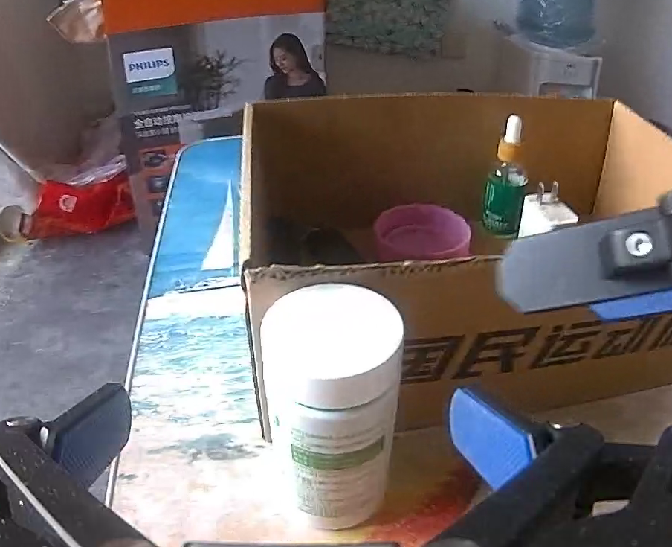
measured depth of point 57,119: 54 inches.
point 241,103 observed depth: 44 inches.
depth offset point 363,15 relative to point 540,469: 62 inches.
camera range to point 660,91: 73 inches.
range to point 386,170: 17 inches.
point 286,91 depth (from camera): 44 inches.
